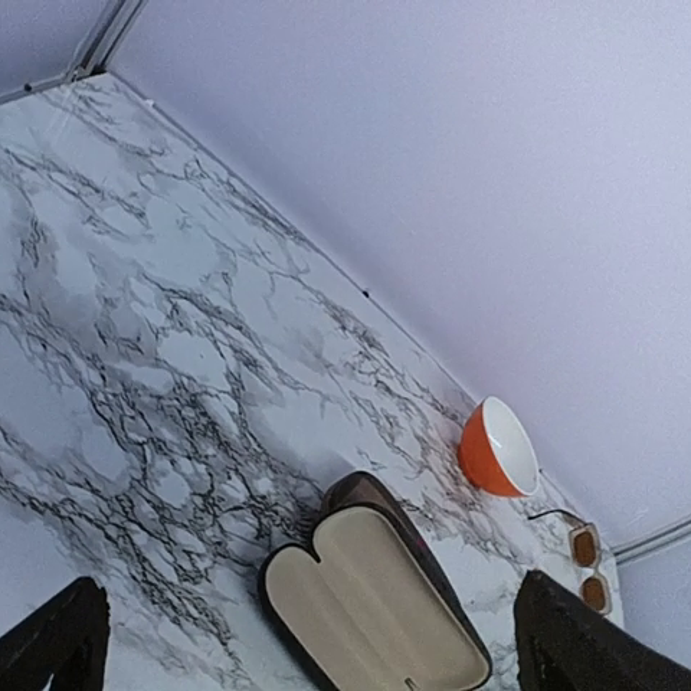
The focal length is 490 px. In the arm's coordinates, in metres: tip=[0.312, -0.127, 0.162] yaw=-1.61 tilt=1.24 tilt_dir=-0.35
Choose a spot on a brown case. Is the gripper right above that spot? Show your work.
Brown case: at (362, 603)
Going straight down, the gripper lands at: (82, 635)
Gap right in the image ≈ 0.166 m
Gap up in the image ≈ 0.041 m
Image right, in the arm's axes = (cos(yaw), sin(yaw)) = (cos(-1.61), sin(-1.61)) = (-0.039, -0.999)
Image up, in the arm's axes = (-sin(yaw), cos(yaw)) = (0.999, -0.039)
Move = gap right × image right + gap up × image up = 0.166 × (-0.039, -0.999) + 0.041 × (0.999, -0.039) = (0.034, -0.167) m
Goal = tip + move = (0.312, -0.127) + (0.034, -0.167) = (0.346, -0.294) m
Length of the move = √(0.034² + (-0.167)²) = 0.170 m
Lined up (within 0.02 m)? 0.170 ≥ 0.02, so no
